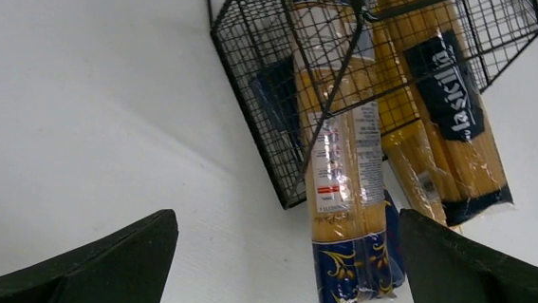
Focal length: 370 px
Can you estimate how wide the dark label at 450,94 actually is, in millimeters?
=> Approximately 50 millimeters
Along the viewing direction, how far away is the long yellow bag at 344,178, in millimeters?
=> Approximately 299 millimeters
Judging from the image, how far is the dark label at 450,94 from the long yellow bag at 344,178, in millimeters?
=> Approximately 132 millimeters
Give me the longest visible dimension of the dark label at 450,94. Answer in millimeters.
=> Approximately 99 millimeters
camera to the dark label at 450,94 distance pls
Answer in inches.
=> Approximately 13.3 inches
